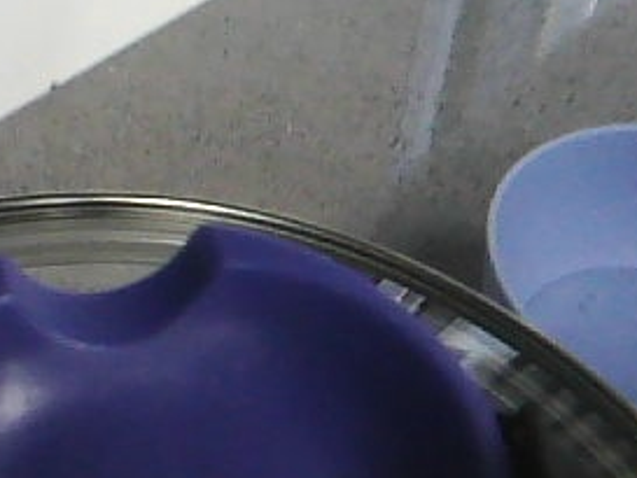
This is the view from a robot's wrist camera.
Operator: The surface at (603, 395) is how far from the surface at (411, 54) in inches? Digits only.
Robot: 15.0
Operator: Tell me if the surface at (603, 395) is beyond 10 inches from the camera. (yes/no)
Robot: No.
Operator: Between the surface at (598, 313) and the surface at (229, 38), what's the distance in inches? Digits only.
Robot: 8.6
